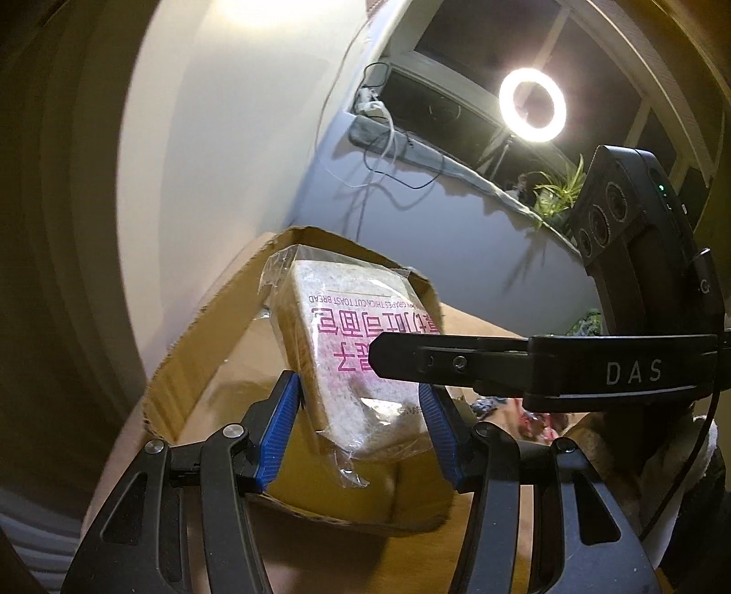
### What's the depth of the spot at pixel (458, 138) in this frame? Tell me briefly.
That's 1.226 m.

### Estimate, in the real 3D scene, the distance from the spot at pixel (458, 138) to the spot at pixel (435, 411). Tell me briefly.
Just about 1.524 m.

### How much distance separates the camera from the spot at pixel (182, 411)? Tell me briefly.
It's roughly 0.139 m from the lens.

### Estimate the distance that separates the spot at pixel (351, 316) and the spot at pixel (527, 217). Tell me briefly.
Around 0.804 m, point to point.

### Is distance camera to the spot at pixel (362, 389) smaller than 0.05 m? Answer yes or no.
No.

### Work out which of the spot at pixel (435, 411) and the spot at pixel (317, 340) is closer to the camera. Tell me briefly.
That would be the spot at pixel (435, 411).

